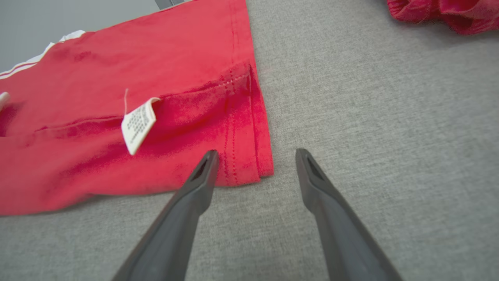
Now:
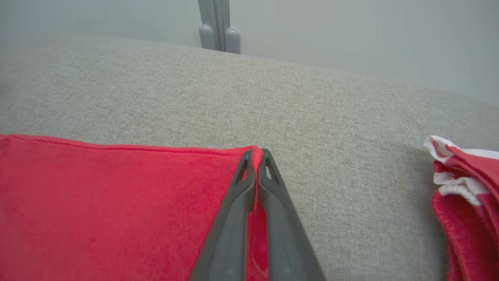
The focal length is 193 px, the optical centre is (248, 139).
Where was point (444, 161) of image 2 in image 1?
out of view
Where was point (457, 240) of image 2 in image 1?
out of view
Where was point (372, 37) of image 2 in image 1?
out of view
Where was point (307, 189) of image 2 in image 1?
[269, 14]
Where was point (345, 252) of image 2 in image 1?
[308, 25]
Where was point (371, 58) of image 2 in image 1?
out of view
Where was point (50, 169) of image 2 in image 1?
[92, 77]
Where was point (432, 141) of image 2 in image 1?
out of view
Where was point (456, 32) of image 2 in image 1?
out of view
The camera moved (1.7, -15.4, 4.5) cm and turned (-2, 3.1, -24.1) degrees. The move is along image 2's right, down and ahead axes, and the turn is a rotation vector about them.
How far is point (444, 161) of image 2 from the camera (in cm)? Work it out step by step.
In image 1: out of view, so can't triangulate
Depth by eye ~ 13.5 cm
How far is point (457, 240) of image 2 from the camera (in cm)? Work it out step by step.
In image 1: out of view, so can't triangulate
Depth by eye ~ 11.2 cm
